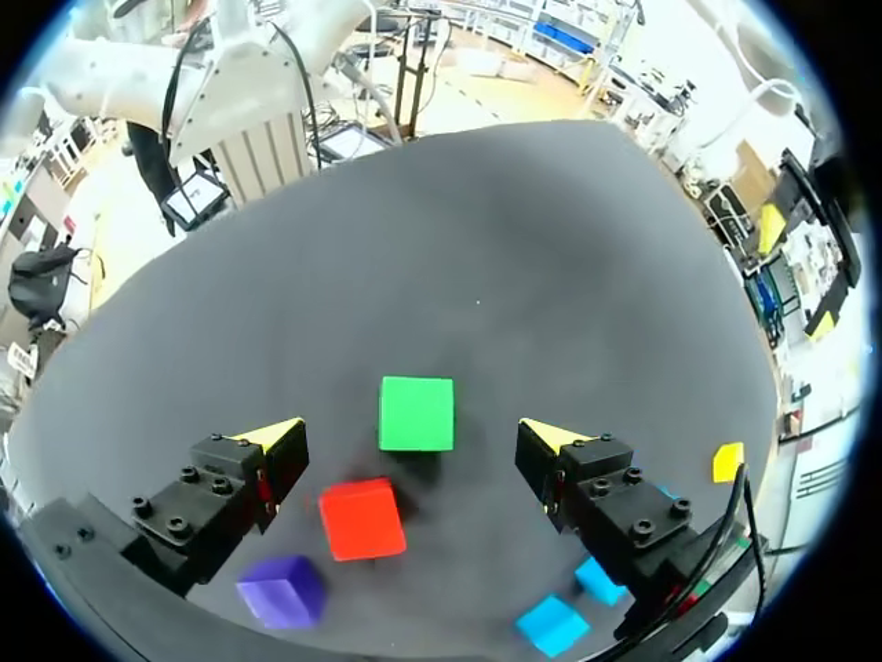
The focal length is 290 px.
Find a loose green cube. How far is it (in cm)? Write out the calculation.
Pixel: (415, 414)
Opposite edges: (379, 413), (454, 413)
Size in the image = 454 − 379 = 75 px
Real size ≈ 3.0 cm
Distance = focal length × real size ÷ size in the image = 290 × 3.0 ÷ 75 = 11.6 cm
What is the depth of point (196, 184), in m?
0.686
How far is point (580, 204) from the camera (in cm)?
22.4
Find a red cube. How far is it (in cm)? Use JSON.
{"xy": [360, 519], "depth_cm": 9.3}
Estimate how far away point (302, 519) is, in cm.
11.2
